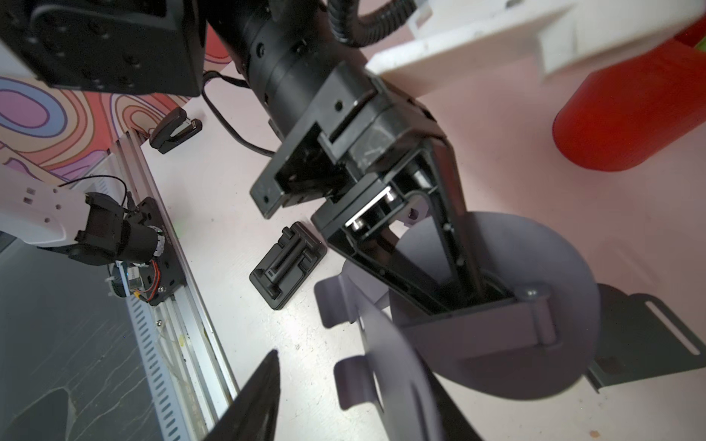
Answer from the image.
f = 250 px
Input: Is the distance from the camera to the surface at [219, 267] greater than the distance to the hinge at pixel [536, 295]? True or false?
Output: true
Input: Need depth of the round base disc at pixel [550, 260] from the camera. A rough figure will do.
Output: 10 cm
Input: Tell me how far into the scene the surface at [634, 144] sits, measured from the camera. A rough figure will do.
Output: 28 cm
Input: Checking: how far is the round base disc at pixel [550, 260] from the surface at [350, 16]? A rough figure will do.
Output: 11 cm
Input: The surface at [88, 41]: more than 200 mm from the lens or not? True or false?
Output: false
